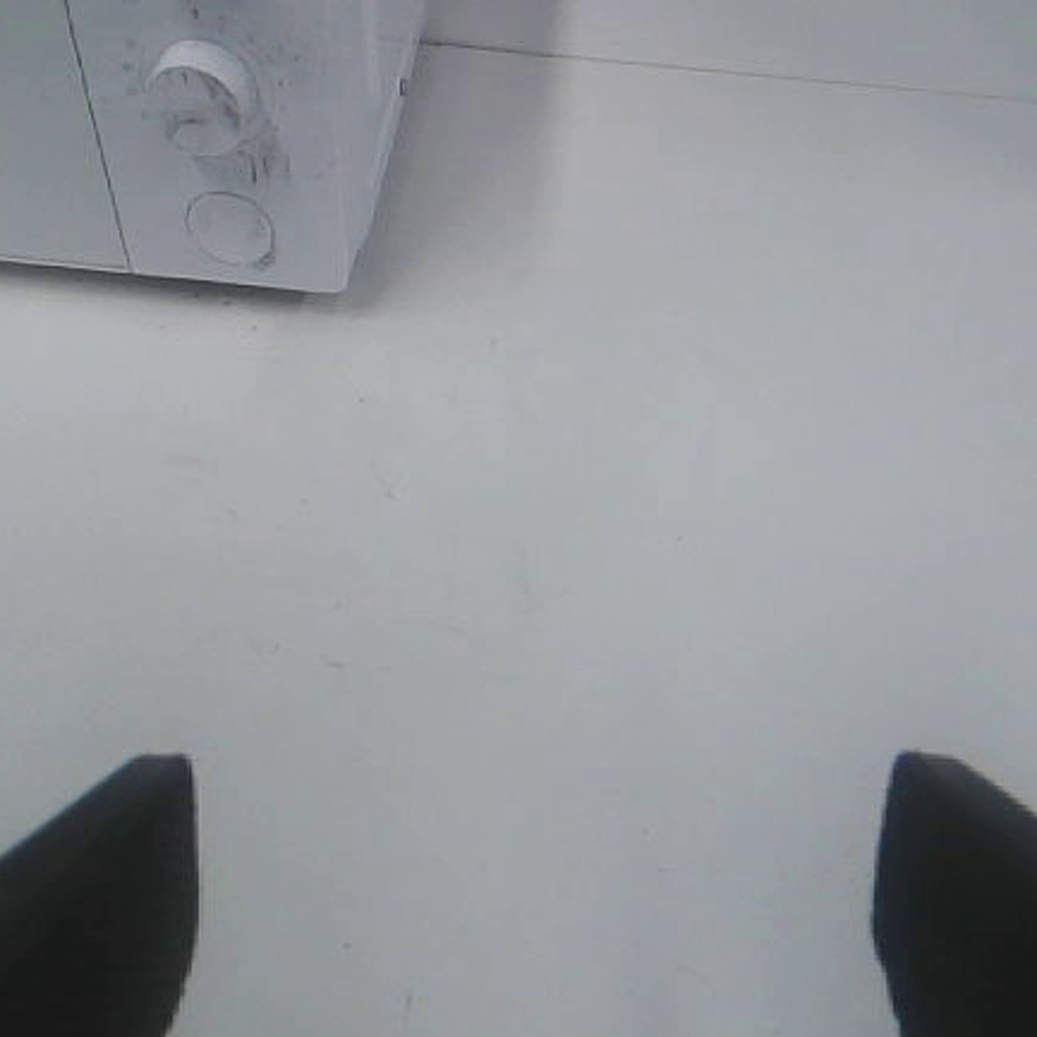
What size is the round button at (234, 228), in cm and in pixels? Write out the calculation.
Physical span: about 3.5 cm
Edges: (188, 228), (271, 228)
Span in the image = 271 - 188 = 83 px
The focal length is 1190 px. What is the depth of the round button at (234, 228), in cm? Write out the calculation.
Depth = focal length * physical span / span in the image = 1190 * 3.5 / 83 = 50.2 cm
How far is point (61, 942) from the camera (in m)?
0.086
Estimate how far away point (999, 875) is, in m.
0.095
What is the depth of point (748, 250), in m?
0.587
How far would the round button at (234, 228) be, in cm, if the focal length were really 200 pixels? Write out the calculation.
Depth = focal length * physical span / span in the image = 200 * 3.5 / 83 = 8.4 cm
